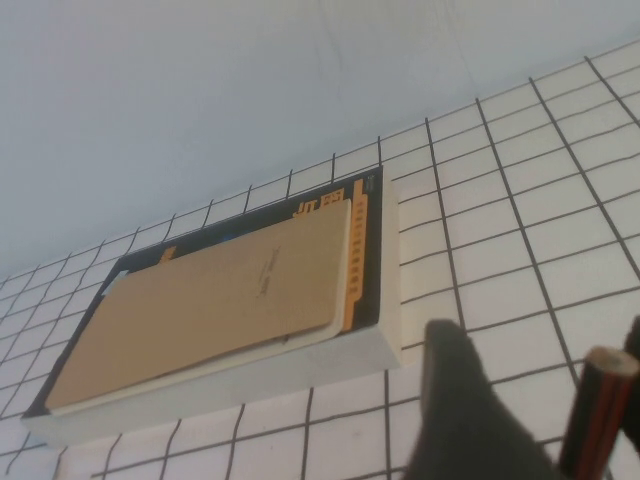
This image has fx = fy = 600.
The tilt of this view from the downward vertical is 60°.
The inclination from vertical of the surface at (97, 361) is 89°.
